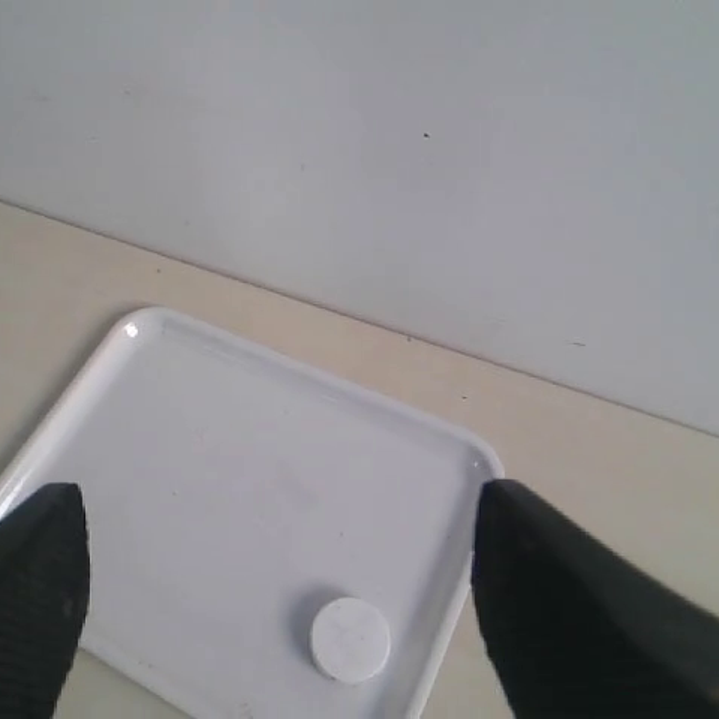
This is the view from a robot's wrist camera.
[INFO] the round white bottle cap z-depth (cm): 37
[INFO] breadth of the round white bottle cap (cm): 4
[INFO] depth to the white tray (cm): 42
